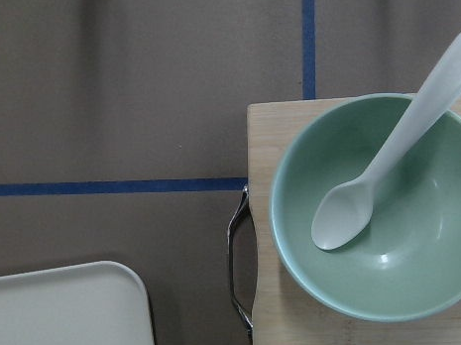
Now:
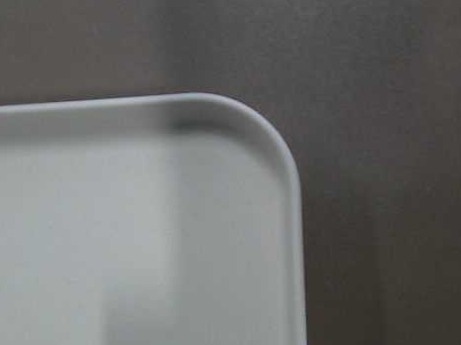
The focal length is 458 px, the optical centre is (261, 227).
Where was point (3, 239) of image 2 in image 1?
out of view
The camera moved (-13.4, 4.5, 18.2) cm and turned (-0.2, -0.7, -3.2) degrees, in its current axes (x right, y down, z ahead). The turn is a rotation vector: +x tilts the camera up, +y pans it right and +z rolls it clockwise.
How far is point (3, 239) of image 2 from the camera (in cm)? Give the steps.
In image 1: out of view, so can't triangulate
Depth ~ 19.3 cm
